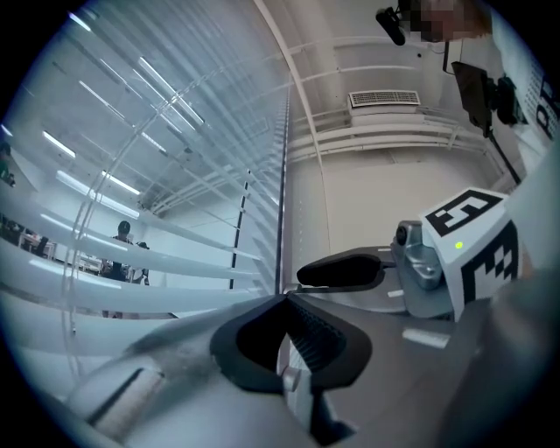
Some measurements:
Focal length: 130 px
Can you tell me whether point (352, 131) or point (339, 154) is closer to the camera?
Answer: point (352, 131)
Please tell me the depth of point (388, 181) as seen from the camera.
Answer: 1.51 m
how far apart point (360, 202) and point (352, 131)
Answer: 0.93 m
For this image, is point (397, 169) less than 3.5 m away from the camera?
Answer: yes
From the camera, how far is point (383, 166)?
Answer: 1.62 m
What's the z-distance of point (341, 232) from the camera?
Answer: 1.52 m
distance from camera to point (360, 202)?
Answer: 1.57 m
